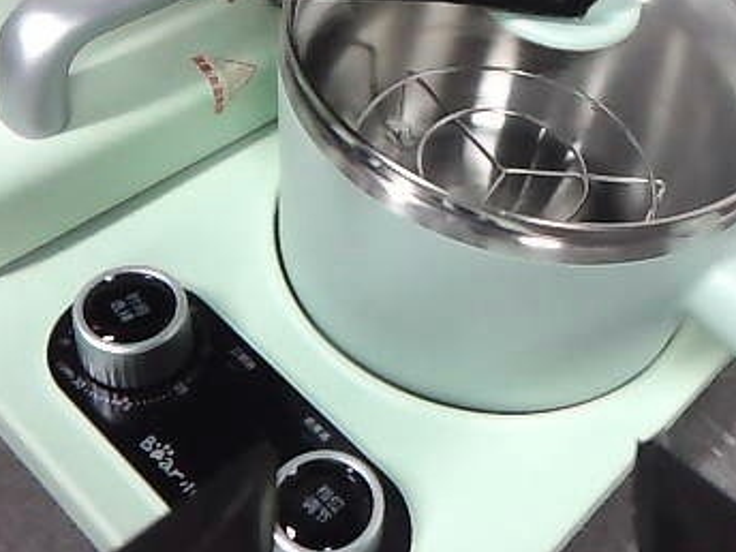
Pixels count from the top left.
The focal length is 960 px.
the steel rack seen at <501, 152> camera distance	0.345 m
the pot seen at <480, 292> z-depth	0.260 m
lens-to-point at <416, 26> distance	0.334 m
